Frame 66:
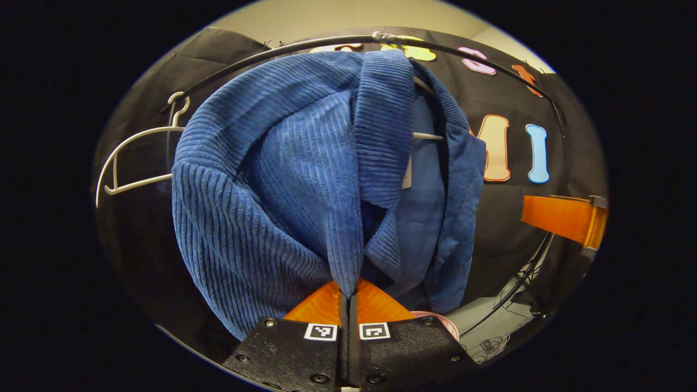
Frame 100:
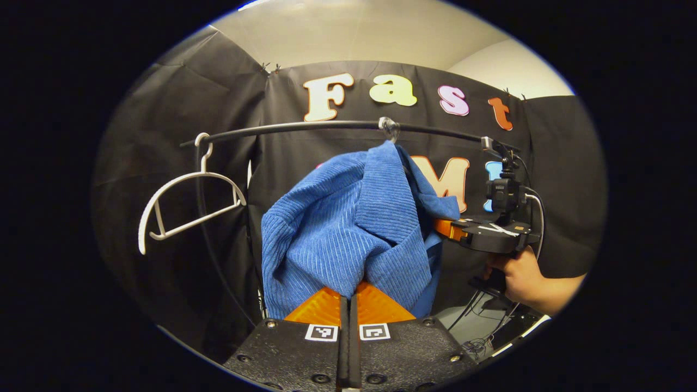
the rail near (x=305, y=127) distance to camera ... 25.9 centimeters
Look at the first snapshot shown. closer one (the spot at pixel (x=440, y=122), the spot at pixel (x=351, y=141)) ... The spot at pixel (x=351, y=141)
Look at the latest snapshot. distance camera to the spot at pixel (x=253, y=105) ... 64.2 centimeters
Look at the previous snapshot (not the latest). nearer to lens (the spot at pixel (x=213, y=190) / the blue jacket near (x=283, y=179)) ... The spot at pixel (x=213, y=190)
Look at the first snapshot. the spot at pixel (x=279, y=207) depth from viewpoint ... 11.1 centimeters
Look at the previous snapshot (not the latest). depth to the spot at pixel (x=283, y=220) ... 11.6 centimeters
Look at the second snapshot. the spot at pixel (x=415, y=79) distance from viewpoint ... 65.2 centimeters
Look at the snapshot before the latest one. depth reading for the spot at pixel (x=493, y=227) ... 49.3 centimeters
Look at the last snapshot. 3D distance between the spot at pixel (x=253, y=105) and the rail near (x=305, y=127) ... 67.3 centimeters
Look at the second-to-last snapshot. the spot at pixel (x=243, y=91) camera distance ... 7.9 centimeters
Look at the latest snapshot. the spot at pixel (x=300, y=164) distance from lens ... 74.2 centimeters
